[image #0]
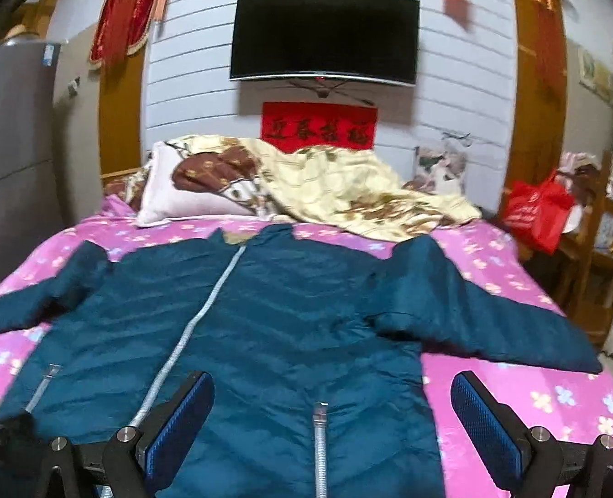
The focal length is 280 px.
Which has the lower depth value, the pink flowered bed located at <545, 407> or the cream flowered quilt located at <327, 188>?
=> pink flowered bed
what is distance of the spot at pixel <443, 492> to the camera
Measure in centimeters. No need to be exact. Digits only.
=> 14
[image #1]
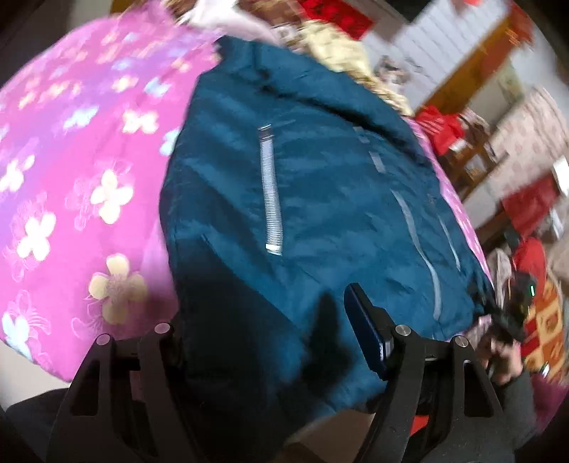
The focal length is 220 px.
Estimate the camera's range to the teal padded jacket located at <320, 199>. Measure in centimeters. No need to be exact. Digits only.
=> 19
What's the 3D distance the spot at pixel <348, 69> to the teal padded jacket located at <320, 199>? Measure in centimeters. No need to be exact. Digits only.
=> 103
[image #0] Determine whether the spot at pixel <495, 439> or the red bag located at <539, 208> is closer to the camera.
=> spot at pixel <495, 439>
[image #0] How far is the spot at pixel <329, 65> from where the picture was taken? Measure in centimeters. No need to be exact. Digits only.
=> 94
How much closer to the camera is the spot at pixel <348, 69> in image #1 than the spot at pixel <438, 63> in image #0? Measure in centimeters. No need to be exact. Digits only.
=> 14
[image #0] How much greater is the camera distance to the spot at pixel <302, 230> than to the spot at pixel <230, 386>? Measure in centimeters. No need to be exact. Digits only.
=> 49
